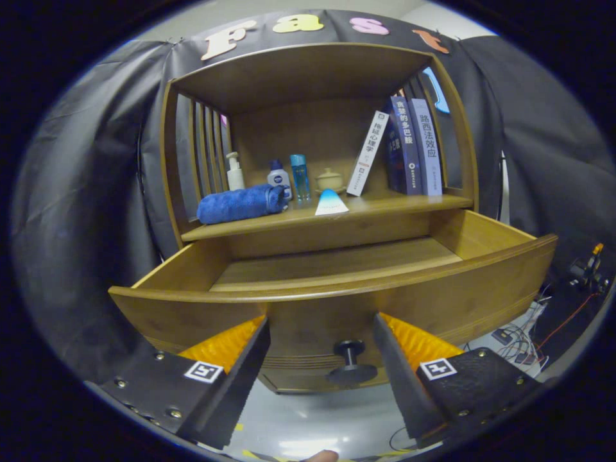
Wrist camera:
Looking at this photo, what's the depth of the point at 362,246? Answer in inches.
About 17.5 inches from the camera.

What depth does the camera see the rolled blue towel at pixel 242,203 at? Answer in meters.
That's 0.368 meters.

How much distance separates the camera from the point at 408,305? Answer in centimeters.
Its depth is about 13.1 centimeters.

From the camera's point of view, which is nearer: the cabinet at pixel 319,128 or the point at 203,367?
Closer: the point at 203,367

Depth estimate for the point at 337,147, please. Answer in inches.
Somewhere near 23.6 inches.

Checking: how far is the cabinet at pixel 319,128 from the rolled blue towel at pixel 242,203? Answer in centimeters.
roughly 40.5 centimeters

